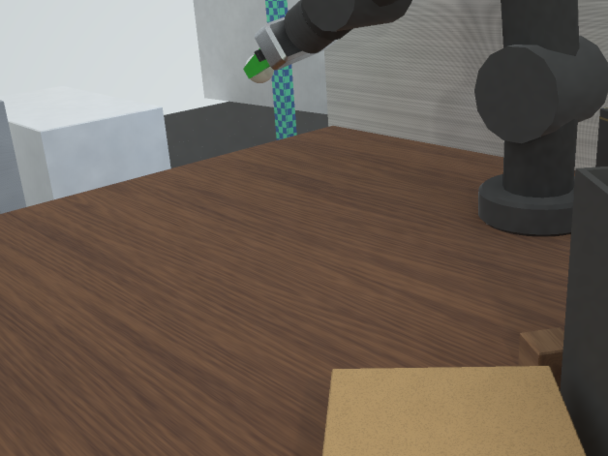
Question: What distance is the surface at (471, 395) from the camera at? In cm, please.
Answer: 39.4

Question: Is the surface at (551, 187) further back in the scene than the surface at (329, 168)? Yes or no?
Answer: No.

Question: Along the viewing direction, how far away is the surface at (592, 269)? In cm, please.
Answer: 37.1

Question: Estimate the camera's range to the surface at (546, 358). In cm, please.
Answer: 47.7

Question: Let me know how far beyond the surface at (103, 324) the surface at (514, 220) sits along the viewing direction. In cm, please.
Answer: 11.6

